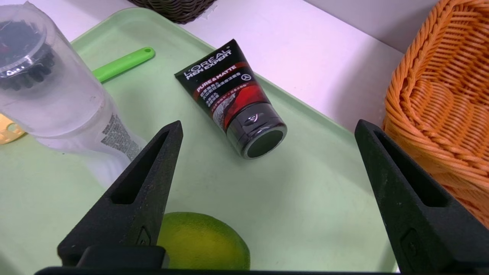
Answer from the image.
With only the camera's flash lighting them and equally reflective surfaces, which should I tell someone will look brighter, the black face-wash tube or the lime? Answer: the lime
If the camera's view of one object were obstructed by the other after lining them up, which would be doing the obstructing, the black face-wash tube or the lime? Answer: the lime
